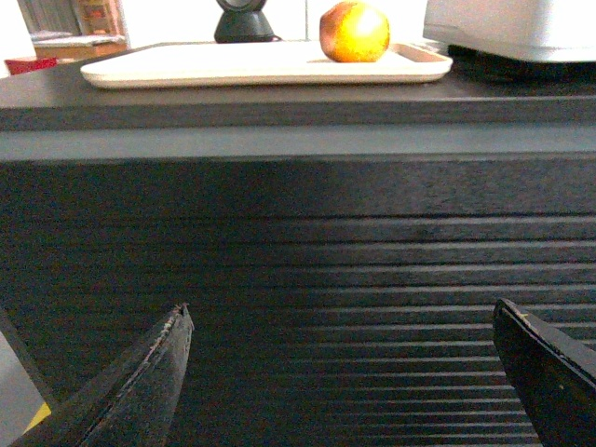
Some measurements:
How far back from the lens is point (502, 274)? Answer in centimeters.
About 32.1cm.

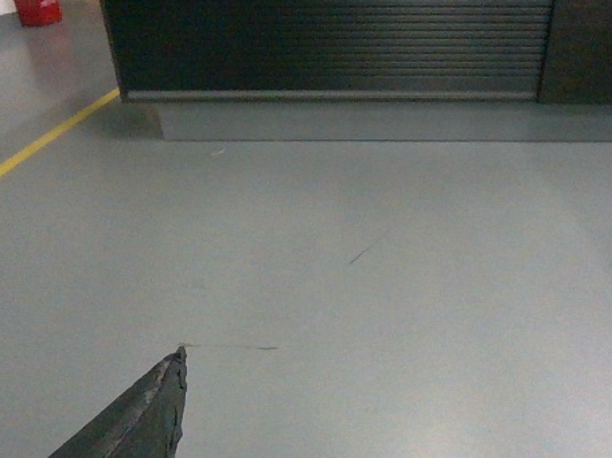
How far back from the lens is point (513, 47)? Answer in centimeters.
About 157.4cm.

